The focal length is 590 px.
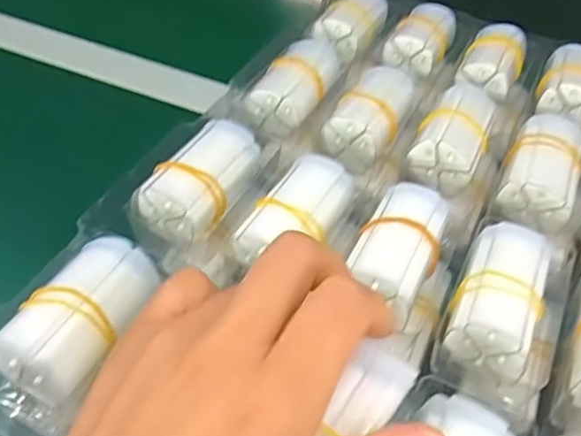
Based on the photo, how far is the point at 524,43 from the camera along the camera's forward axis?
414 millimetres

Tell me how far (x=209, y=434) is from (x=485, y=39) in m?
0.346

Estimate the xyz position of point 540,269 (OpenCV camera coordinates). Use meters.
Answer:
(0.114, 0.023, 0.267)

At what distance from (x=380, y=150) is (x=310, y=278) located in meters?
0.162

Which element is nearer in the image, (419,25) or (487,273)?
(487,273)

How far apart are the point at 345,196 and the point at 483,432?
132 mm

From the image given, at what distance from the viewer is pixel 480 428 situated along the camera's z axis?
8.31 inches

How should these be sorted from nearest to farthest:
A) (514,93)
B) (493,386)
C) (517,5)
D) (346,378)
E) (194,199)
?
(346,378) → (493,386) → (194,199) → (514,93) → (517,5)

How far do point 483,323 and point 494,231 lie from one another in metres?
0.056

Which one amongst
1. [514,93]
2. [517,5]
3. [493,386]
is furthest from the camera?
[517,5]

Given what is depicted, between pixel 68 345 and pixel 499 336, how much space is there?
0.169 m

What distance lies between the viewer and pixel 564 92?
1.197ft

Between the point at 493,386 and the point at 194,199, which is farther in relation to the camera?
the point at 194,199

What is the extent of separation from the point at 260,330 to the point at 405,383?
62 mm

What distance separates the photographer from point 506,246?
0.886ft

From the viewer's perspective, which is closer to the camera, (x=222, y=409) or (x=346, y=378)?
(x=222, y=409)

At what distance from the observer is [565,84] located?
36.4cm

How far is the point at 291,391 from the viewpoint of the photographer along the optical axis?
0.154 m

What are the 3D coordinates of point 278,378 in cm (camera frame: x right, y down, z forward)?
(-0.3, 4.2, 15.6)

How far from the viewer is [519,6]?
45.61 inches

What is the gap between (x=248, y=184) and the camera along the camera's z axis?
30.8cm

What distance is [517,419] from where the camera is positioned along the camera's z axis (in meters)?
0.253

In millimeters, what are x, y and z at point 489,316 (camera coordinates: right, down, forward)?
(81, 40, 241)
